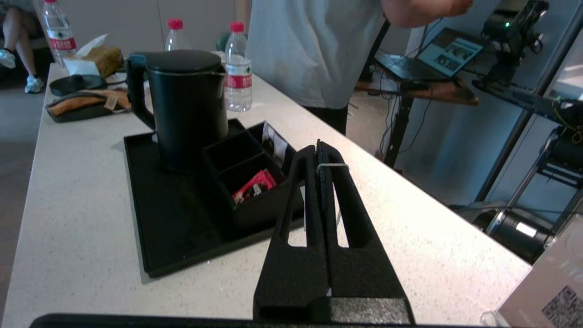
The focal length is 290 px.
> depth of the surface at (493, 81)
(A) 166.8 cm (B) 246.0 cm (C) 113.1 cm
C
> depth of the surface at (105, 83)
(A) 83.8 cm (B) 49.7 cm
A
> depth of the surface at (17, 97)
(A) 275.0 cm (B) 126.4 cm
A
